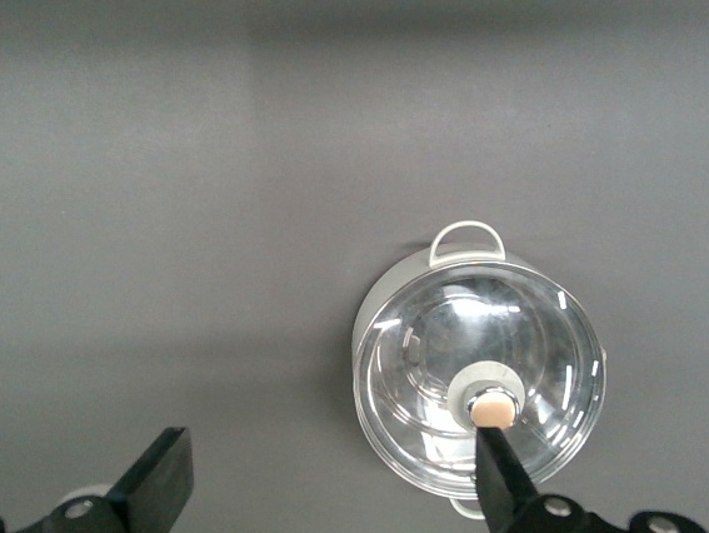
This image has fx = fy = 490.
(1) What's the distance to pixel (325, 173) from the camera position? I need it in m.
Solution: 0.559 m
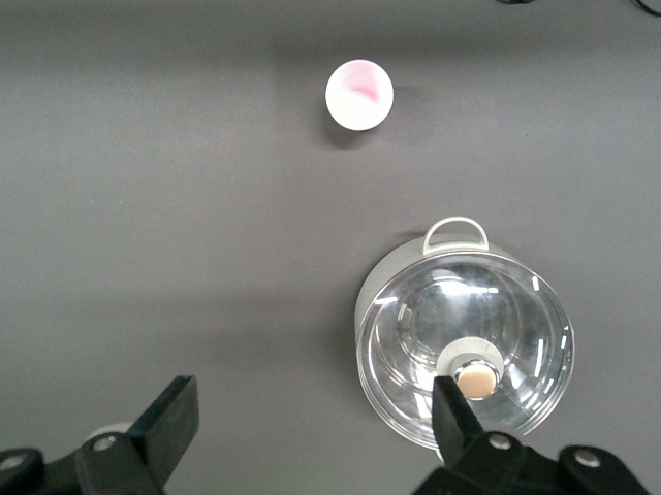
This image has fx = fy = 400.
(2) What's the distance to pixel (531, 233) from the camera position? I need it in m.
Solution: 0.546 m
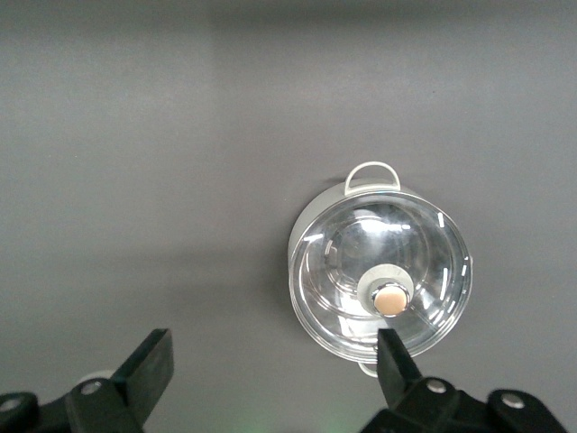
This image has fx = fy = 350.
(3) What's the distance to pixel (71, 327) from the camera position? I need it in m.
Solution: 0.622 m
